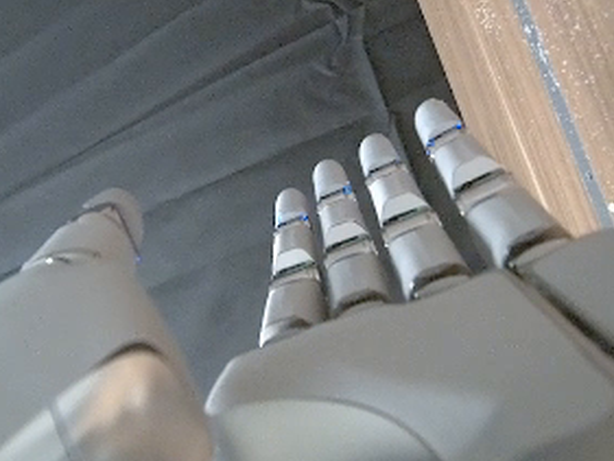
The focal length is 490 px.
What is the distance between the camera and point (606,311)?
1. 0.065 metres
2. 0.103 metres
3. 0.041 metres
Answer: 1
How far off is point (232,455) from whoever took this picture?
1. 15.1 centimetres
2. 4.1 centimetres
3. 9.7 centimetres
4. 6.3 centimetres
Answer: 4
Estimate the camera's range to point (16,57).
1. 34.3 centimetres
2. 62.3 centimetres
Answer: 2
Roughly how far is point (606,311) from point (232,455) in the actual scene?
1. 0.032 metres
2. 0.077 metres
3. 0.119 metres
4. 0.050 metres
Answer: 4
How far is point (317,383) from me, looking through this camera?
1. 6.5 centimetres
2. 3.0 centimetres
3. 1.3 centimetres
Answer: 1
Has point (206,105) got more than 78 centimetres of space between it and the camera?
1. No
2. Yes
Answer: 1
